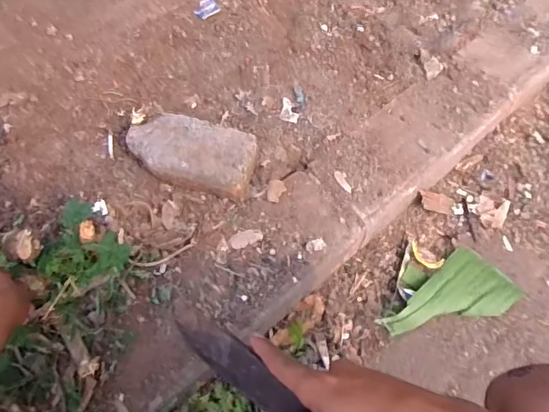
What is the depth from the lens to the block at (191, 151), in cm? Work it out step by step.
Edge pixels: (126, 135), (254, 169)
Physical size across the view ≈ 21.4 cm
Apparent size = √((254 − 126)² + (169 − 135)²) = 132 px
Focal length ≈ 480 px
Depth = focal length × physical size ÷ apparent size = 480 × 21.4 ÷ 132 = 77.8 cm
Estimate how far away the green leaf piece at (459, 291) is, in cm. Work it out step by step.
Edge pixels: (391, 336), (478, 254)
Physical size across the view ≈ 19.6 cm
Apparent size = √((478 − 391)² + (336 − 254)²) = 120 px
Depth = focal length × physical size ÷ apparent size = 480 × 19.6 ÷ 120 = 78.4 cm
